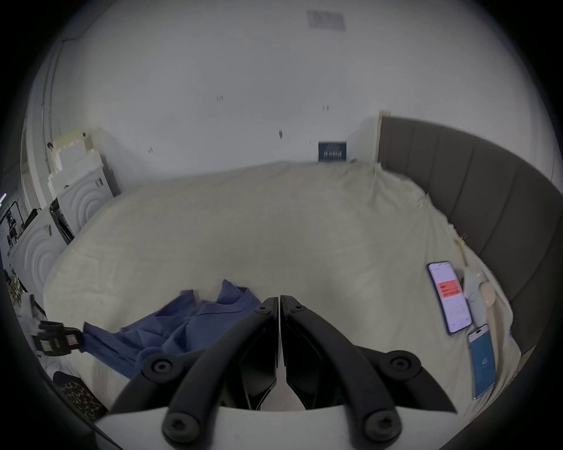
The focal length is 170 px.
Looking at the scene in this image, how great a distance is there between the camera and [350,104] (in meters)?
0.748

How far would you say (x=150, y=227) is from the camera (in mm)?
488

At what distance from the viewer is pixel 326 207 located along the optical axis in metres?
0.480

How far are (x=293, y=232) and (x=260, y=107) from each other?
2.659ft

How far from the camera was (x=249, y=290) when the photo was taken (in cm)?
28.5

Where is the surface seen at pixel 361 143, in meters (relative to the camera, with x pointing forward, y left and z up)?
(0.881, -0.497, 0.511)

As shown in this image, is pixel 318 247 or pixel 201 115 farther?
pixel 201 115

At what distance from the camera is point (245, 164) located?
1002mm

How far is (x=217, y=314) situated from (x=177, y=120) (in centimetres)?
117.0

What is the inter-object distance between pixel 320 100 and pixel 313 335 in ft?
3.428

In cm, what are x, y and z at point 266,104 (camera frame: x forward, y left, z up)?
(78.4, 8.4, 69.0)

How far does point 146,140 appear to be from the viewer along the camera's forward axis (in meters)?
0.865

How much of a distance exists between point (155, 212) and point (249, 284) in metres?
0.580

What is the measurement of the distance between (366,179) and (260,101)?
0.716 meters

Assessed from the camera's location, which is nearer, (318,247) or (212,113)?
(318,247)

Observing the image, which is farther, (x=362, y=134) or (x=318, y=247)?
(x=362, y=134)

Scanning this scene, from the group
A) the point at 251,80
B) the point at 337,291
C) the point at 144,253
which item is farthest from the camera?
the point at 251,80

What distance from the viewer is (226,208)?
0.538 metres

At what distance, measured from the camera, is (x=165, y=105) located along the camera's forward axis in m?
0.734

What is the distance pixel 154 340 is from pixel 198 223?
36.0 cm

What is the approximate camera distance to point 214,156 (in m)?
0.967

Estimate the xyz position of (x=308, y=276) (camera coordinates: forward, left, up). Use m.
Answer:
(0.304, -0.050, -0.096)

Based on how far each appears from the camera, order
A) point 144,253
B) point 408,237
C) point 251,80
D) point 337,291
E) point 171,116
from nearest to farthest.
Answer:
point 337,291, point 408,237, point 144,253, point 251,80, point 171,116
